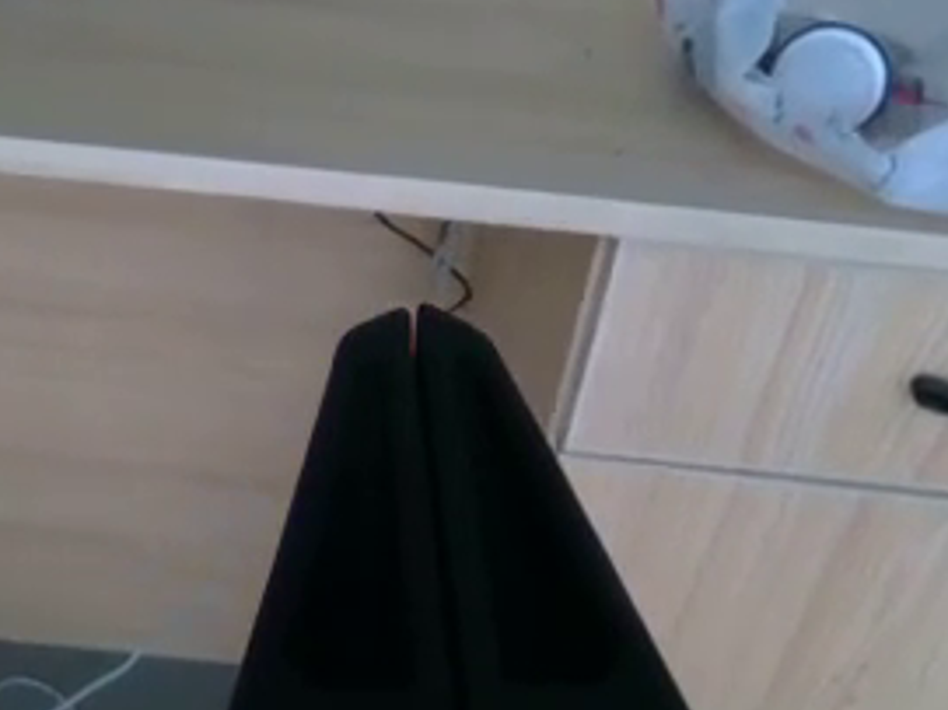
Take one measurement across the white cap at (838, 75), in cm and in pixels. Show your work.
Real span ~ 5.8 cm
Edges: (771, 67), (889, 82)
Span in the image = sqrt((889 - 771)**2 + (82 - 67)**2) = 119 px
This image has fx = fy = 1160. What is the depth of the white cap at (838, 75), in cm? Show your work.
Distance from the camera = focal length * real span / span in the image = 1160 * 5.8 / 119 = 56.5 cm
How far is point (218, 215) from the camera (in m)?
1.08
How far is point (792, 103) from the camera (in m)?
0.54
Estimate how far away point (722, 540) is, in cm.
65.3
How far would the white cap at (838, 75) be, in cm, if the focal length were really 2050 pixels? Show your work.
Distance from the camera = focal length * real span / span in the image = 2050 * 5.8 / 119 = 99.9 cm
